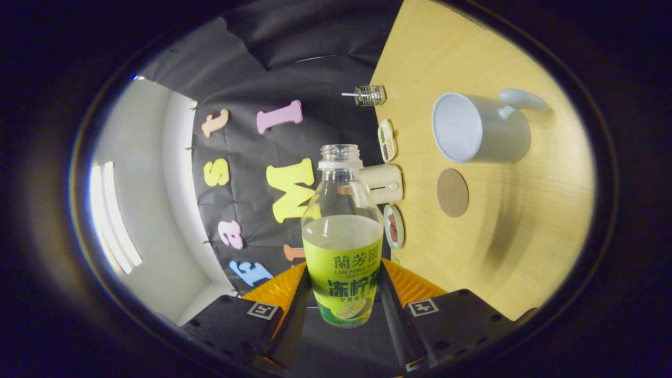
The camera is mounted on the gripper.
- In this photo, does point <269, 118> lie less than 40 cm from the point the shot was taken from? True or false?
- False.
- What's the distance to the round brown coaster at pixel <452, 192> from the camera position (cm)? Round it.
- About 29 cm.
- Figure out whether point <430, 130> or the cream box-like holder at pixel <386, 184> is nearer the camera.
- Point <430, 130>.
